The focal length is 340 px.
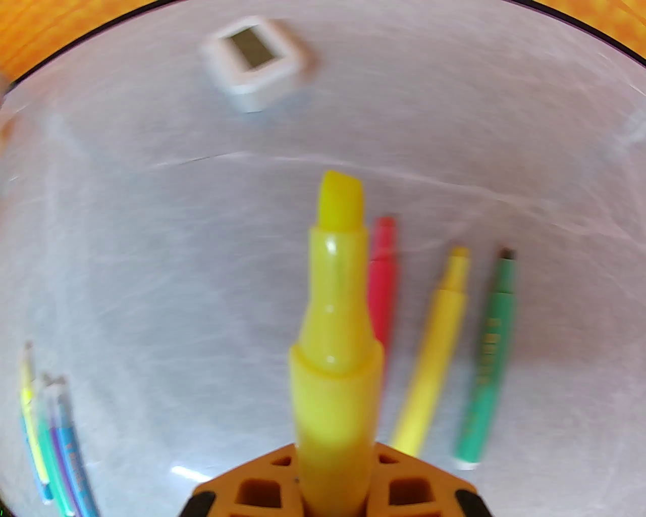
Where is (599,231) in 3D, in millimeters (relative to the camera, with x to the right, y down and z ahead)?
(184, -31, 167)

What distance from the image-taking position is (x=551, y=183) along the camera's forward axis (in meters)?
0.177

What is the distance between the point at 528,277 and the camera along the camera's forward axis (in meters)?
0.171

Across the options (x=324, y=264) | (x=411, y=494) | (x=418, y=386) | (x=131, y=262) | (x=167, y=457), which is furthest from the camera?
(x=131, y=262)

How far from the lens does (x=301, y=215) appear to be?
0.192 meters

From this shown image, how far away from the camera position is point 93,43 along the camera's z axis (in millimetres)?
271

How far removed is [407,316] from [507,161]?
0.119 metres

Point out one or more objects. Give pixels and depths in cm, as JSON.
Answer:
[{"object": "white timer", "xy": [252, 61], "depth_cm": 18.8}, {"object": "held pen", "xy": [333, 328], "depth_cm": 4.8}]

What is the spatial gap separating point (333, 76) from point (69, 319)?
10.61 inches

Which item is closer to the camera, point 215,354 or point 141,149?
point 215,354

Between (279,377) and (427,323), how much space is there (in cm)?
8.5

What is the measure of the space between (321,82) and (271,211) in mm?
102

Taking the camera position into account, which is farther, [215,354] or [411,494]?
[215,354]

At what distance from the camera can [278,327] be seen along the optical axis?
18.4 centimetres

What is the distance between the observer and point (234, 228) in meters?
0.196

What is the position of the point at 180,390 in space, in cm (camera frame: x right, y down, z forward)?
(-8.9, 6.9, 18.6)

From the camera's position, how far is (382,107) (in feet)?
0.648

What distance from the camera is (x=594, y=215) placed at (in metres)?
0.169
